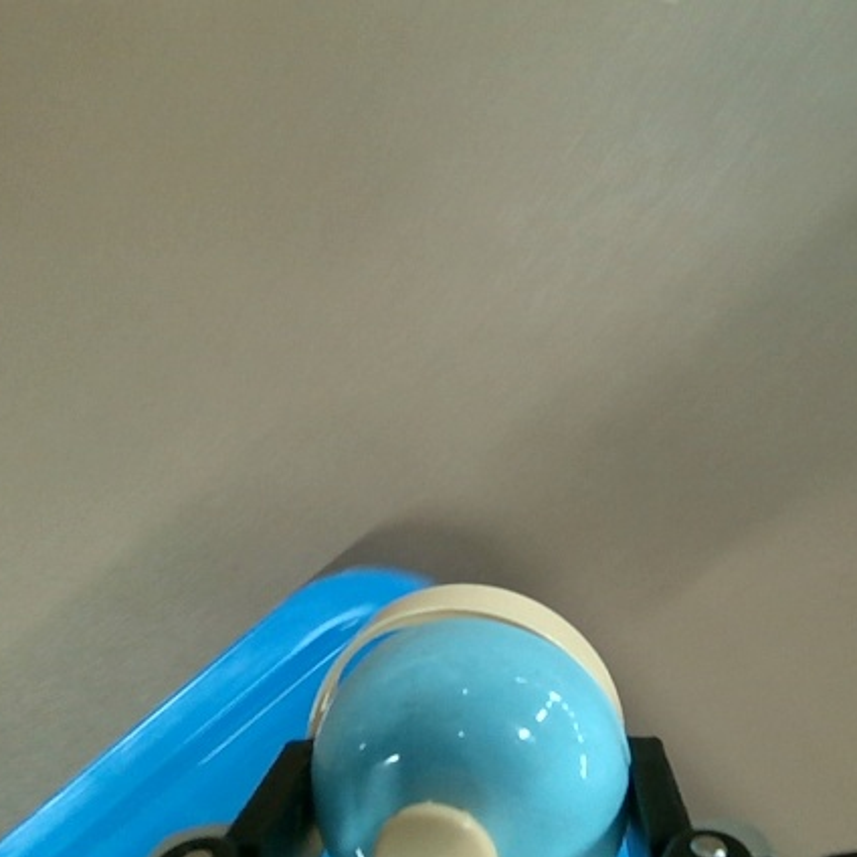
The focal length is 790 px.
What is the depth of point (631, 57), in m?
0.25
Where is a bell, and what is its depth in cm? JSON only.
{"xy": [463, 793], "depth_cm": 12.0}
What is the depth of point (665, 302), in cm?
25.8
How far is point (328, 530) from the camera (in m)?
0.26
